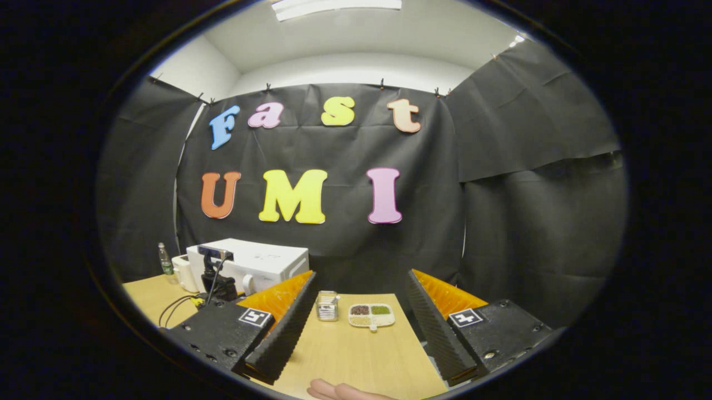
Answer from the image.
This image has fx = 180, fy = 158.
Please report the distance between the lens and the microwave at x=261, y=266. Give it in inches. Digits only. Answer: 17.0
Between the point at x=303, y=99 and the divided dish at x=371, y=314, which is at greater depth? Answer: point at x=303, y=99
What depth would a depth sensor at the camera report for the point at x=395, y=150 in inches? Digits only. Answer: 35.5
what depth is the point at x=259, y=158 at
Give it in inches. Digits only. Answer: 34.5
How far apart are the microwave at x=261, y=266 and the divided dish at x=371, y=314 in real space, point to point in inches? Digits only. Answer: 17.1
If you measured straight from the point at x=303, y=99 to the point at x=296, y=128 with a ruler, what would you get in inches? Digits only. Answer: 10.8
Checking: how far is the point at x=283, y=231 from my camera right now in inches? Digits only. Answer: 33.4
